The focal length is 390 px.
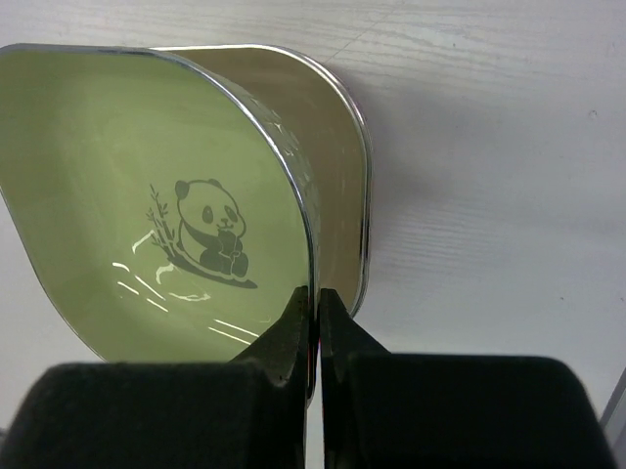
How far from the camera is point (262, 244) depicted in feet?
0.550

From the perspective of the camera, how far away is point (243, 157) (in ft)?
0.502

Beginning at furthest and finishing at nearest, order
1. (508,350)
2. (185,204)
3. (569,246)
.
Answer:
(508,350)
(569,246)
(185,204)

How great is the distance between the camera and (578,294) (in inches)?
8.42

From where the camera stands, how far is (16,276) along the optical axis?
1.017 feet

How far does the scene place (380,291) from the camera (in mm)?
241

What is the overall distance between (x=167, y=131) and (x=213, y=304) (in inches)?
3.25

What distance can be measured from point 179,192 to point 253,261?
0.145ft

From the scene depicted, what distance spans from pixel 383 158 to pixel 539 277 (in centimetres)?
11.1

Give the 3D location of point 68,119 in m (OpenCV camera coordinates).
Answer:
(-0.103, -0.049, 0.158)

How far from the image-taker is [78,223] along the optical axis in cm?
17.9

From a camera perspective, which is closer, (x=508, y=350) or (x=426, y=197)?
(x=426, y=197)

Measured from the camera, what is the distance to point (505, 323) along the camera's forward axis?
0.754ft

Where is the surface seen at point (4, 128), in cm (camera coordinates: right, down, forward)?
(-12.1, -4.2, 14.7)

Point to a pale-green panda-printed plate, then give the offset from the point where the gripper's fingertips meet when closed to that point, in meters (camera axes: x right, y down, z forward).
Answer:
[147, 195], offset (-0.075, -0.042, 0.025)

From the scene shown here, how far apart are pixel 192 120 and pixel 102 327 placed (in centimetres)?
11.0

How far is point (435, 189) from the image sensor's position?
0.211 meters
